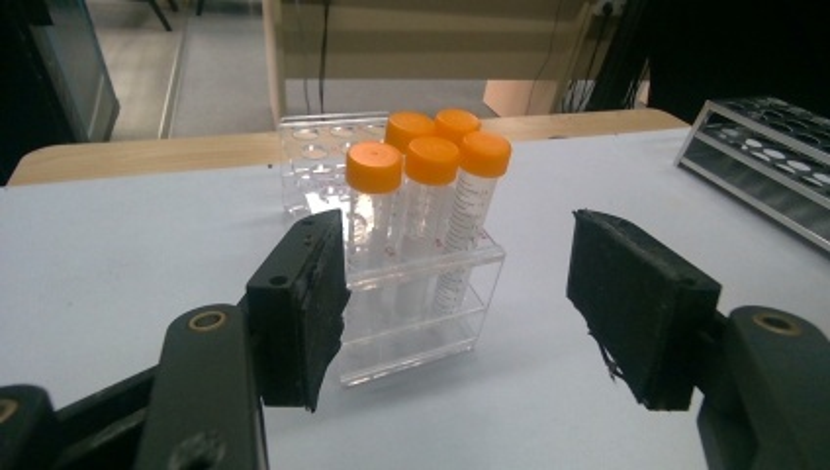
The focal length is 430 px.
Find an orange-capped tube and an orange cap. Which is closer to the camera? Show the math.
Orange-capped tube: at (410, 124), depth ≈ 18.0 cm
Orange cap: at (372, 159), depth ≈ 15.5 cm
Depths: 15.5 < 18.0
Closer: orange cap
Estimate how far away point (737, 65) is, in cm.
111.8
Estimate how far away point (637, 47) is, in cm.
135.2
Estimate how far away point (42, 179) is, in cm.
34.4
